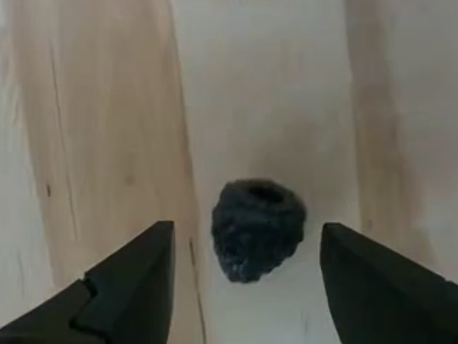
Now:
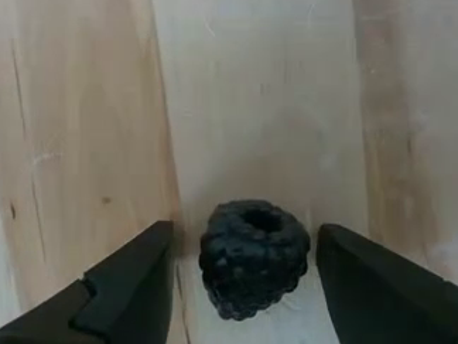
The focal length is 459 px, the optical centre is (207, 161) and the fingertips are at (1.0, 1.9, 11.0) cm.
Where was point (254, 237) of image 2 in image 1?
[259, 207]
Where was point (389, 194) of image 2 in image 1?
[377, 175]
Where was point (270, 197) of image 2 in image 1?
[273, 176]
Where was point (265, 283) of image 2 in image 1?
[268, 248]
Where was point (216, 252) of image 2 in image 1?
[226, 221]
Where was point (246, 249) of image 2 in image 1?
[252, 218]
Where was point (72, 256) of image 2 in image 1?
[101, 231]
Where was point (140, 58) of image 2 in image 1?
[161, 59]
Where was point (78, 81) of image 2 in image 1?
[104, 76]
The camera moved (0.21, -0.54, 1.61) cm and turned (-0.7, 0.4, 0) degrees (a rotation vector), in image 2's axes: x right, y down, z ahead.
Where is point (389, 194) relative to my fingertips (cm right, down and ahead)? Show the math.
Same point in image 1: (377, 175)
Lens distortion: small
Without the rotation = (377, 175) rotated by (0.7, -0.4, 0) degrees = (373, 169)
Parallax in y = 169 - 194 = -25 px
Pixels from centre = 169 - 161 = 8 px
Depth = (focal length × move down - pixels from centre × move ahead) / parallax = (459 × (-0.54) - 8 × 1.61) / (-25) = (-247.86 - 12.88) / (-25) = -260.74 / (-25) = 10.4 cm
Right of the camera = (x - centre x) × depth / focal length = (389 - 207) × 10.4 / 459 = 4.1 cm
Down from the camera = (y - centre y) × depth / focal length = (194 - 161) × 10.4 / 459 = 0.7 cm
Offset = (right, down, depth) - fingertips = (4.1, 0.7, 10.4) - (1.0, 1.9, 11.0) = (3.1, -1.2, -0.6) cm
Between the fingers? maybe
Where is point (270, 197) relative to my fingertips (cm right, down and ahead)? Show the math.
Same point in image 1: (273, 176)
Lens distortion: small
Without the rotation = (273, 176) rotated by (0.7, -0.4, 0) degrees = (270, 170)
Parallax in y = 170 - 197 = -27 px
Pixels from centre = 170 - 161 = 9 px
Depth = (focal length × move down - pixels from centre × move ahead) / parallax = (459 × (-0.54) - 9 × 1.61) / (-27) = (-247.86 - 14.49) / (-27) = -262.35 / (-27) = 9.7 cm
Right of the camera = (x - centre x) × depth / focal length = (270 - 207) × 9.7 / 459 = 1.3 cm
Down from the camera = (y - centre y) × depth / focal length = (197 - 161) × 9.7 / 459 = 0.8 cm
Offset = (right, down, depth) - fingertips = (1.3, 0.8, 9.7) - (1.0, 1.9, 11.0) = (0.3, -1.1, -1.3) cm
Between the fingers? maybe
